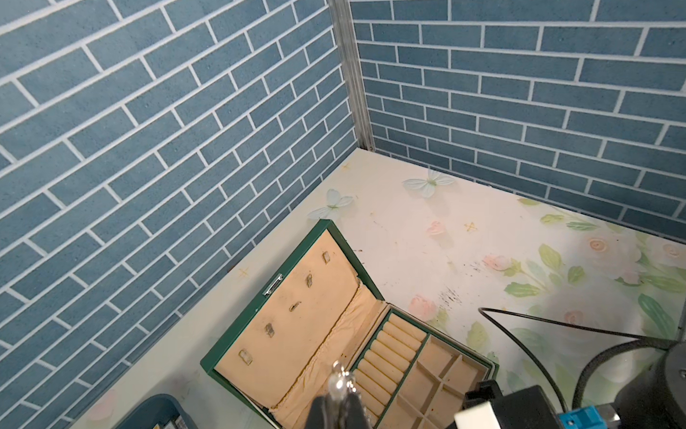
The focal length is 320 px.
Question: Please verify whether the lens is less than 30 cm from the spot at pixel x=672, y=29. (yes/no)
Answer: no

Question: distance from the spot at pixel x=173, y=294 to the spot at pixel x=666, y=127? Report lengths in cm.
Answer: 89.2 cm

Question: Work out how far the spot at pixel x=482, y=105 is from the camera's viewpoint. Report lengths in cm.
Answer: 65.5 cm

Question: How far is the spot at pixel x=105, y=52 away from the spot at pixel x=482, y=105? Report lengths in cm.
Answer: 65.0 cm

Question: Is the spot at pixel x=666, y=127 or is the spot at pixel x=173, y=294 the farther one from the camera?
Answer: the spot at pixel x=173, y=294

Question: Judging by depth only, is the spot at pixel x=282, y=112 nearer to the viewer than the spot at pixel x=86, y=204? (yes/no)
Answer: no

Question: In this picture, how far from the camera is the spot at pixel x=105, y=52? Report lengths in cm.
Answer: 45.0 cm

